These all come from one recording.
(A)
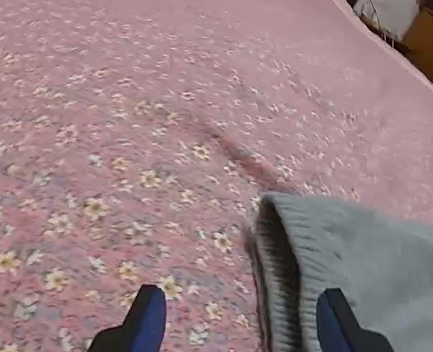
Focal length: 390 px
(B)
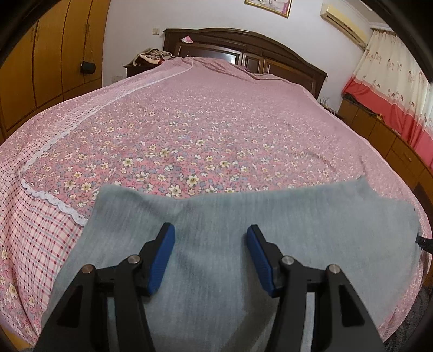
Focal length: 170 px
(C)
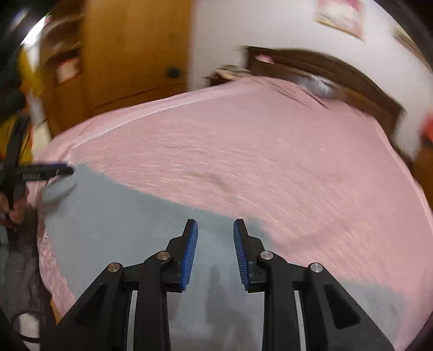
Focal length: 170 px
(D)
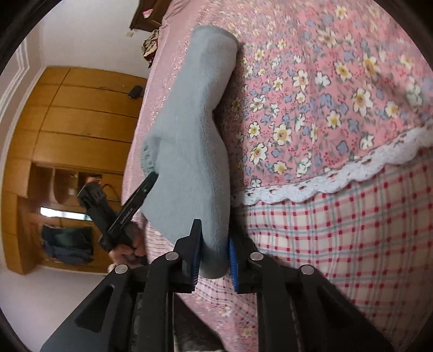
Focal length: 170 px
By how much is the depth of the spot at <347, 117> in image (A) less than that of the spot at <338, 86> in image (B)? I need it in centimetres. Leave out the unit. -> 101.7
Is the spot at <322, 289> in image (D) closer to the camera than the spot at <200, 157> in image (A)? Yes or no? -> Yes
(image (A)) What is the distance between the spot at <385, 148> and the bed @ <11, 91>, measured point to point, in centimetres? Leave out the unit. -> 34.3
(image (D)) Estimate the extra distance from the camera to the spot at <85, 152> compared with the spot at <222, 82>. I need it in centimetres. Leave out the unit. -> 122.1
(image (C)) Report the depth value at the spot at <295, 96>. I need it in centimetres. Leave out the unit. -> 114.0
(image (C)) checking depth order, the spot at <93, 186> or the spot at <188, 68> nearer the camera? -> spot at <93, 186>
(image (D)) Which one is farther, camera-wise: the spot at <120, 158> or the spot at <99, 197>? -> spot at <120, 158>
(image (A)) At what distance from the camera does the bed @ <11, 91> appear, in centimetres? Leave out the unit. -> 22.3
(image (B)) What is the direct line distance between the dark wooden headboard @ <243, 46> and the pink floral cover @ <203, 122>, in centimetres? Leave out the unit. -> 175.6
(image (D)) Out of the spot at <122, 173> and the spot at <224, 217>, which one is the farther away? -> spot at <122, 173>
